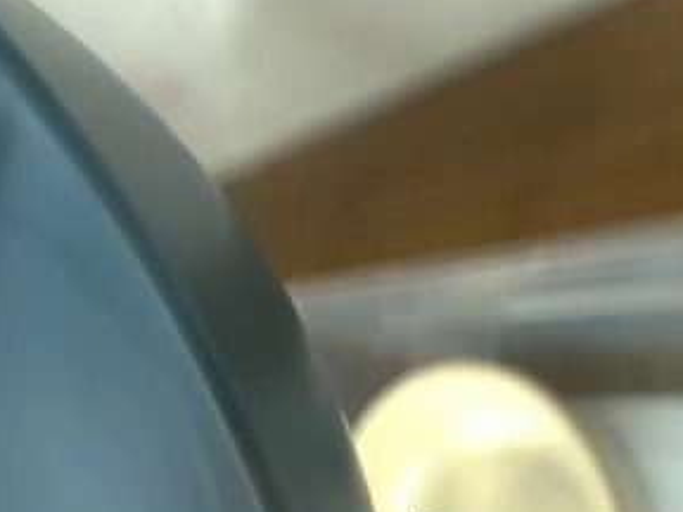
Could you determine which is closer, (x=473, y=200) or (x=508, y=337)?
(x=508, y=337)

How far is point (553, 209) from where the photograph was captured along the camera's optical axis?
1.492 ft

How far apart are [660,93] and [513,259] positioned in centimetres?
12.6

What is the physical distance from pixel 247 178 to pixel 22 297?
2.224ft

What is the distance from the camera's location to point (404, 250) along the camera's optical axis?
0.564 meters

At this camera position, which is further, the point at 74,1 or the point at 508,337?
the point at 74,1

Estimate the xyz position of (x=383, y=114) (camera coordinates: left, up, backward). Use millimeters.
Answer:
(-34, 113, -622)

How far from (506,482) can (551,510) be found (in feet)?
0.099

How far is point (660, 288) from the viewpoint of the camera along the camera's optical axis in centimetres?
38.4

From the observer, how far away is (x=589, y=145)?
1.456 feet

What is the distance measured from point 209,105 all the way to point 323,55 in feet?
0.505

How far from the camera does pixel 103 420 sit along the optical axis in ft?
0.407

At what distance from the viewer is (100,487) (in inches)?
4.99

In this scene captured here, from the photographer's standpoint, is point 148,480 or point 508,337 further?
point 508,337

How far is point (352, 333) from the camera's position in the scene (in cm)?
59.3

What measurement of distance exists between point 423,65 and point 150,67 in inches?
8.68

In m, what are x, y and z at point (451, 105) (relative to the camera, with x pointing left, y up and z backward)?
(-0.080, 0.107, -0.553)

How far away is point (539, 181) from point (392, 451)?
0.186m

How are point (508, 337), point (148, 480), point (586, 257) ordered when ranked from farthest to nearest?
point (508, 337) > point (586, 257) > point (148, 480)

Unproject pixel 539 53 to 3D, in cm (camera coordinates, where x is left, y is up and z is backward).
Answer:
(-12.7, 12.9, -49.2)

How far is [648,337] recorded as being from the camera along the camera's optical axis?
1.259 ft

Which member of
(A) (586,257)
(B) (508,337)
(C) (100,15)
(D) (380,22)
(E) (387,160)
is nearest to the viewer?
(A) (586,257)

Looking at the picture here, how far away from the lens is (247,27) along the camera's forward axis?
539 mm
